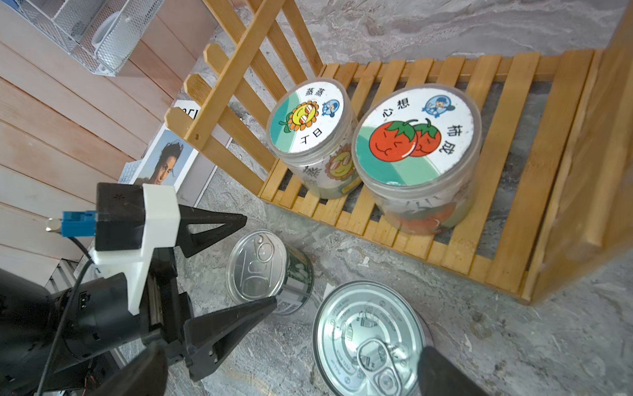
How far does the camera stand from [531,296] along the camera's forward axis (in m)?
0.205

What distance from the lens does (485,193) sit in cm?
24.5

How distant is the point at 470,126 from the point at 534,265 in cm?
11.3

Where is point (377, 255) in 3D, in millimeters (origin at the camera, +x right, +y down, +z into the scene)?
(61, 56, 285)

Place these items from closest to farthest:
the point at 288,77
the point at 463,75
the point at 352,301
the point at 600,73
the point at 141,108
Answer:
the point at 352,301 < the point at 600,73 < the point at 463,75 < the point at 288,77 < the point at 141,108

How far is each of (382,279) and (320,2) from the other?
494 millimetres

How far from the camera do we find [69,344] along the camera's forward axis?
178 mm

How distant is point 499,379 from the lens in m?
0.210

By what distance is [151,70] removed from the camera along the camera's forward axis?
0.636m

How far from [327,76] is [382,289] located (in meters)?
0.303

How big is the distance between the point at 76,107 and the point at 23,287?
1.828ft

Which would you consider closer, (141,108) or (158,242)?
(158,242)

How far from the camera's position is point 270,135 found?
0.853 ft

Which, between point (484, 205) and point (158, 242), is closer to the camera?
point (158, 242)

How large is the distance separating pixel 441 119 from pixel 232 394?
0.324 metres

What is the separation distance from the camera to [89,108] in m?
0.553

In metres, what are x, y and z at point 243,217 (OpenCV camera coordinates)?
(-0.083, 0.020, 0.289)

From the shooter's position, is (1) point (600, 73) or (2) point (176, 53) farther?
(2) point (176, 53)

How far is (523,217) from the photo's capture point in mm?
226

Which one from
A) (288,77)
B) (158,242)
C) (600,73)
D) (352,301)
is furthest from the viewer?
(288,77)

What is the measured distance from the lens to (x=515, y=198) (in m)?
0.234

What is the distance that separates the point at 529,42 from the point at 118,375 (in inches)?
16.40

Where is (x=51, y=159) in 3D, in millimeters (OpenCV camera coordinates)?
(-562, -76, 518)
